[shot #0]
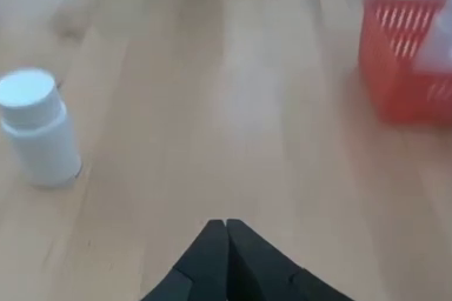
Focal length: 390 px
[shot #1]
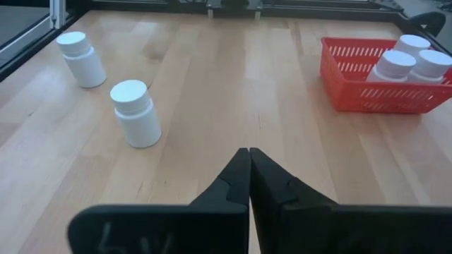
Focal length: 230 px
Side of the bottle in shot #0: left.
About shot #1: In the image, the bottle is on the left.
